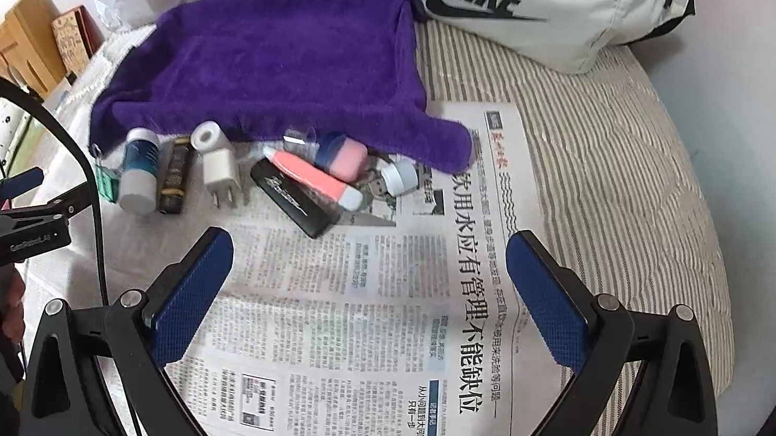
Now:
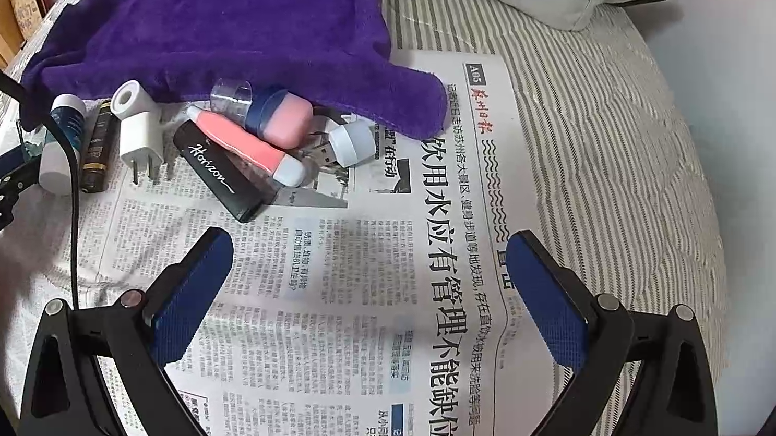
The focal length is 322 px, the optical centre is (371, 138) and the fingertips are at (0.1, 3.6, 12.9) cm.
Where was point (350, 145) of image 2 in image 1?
[399, 179]
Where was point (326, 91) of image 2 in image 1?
[376, 136]
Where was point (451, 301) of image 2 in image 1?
[476, 294]
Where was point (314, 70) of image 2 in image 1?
[365, 119]
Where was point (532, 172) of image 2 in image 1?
[540, 197]
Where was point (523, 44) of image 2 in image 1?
[534, 90]
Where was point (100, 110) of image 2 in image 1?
[175, 145]
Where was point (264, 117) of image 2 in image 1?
[329, 157]
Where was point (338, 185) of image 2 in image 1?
[389, 210]
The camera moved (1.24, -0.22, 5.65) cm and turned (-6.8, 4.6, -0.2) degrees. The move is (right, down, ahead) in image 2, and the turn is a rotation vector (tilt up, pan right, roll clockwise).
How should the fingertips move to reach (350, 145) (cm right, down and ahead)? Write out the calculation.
Same point in image 1: (399, 179)
Lens distortion: small
Corrected for the turn = (399, 179) rotated by (6.8, -4.6, 0.2) degrees = (373, 141)
Parallax in x = 373 - 350 = 23 px
Pixels from centre = 373 - 371 = 2 px
Depth = (focal length · move right - pixels from centre · move ahead) / parallax = (322 · 1.24 - 2 · 5.65) / 23 = (399.28 - 11.3) / 23 = 387.98 / 23 = 16.9 cm
Right of the camera = (x - centre x) · depth / focal length = (350 - 371) · 16.9 / 322 = -1.1 cm
Down from the camera = (y - centre y) · depth / focal length = (145 - 138) · 16.9 / 322 = 0.4 cm
Offset = (right, down, depth) - fingertips = (-1.1, 0.4, 16.9) - (0.1, 3.6, 12.9) = (-1.2, -3.2, 4.0) cm
Is that point where the fingertips would close? no
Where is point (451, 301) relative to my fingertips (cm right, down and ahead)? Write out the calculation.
Same point in image 1: (476, 294)
Lens distortion: too large to triangulate
Estimated depth ≈ 14.5 cm
Right of the camera ≈ 4.1 cm
Down from the camera ≈ 8.3 cm
Offset = (right, down, depth) - fingertips = (4.1, 8.3, 14.5) - (0.1, 3.6, 12.9) = (4.0, 4.7, 1.6) cm
Is that point where the fingertips would close? no
